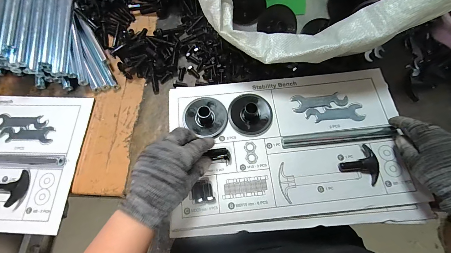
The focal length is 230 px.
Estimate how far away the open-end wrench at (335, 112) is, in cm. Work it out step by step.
Edge pixels: (305, 117), (365, 115)
Physical size parallel to the image plane: about 9.7 cm
Size in the image = sqrt((365 - 305)^2 + (117 - 115)^2) = 60 px
Distance from the camera = focal length * physical size / size in the image = 230 * 9.7 / 60 = 37.2 cm
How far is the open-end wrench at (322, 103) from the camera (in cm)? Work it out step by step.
Edge pixels: (291, 101), (347, 96)
Physical size parallel to the image plane: about 9.4 cm
Size in the image = sqrt((347 - 291)^2 + (101 - 96)^2) = 56 px
Distance from the camera = focal length * physical size / size in the image = 230 * 9.4 / 56 = 38.6 cm
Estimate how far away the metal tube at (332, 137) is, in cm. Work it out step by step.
Edge pixels: (281, 143), (397, 129)
Physical size parallel to the image plane: about 18.4 cm
Size in the image = sqrt((397 - 281)^2 + (143 - 129)^2) = 117 px
Distance from the camera = focal length * physical size / size in the image = 230 * 18.4 / 117 = 36.2 cm
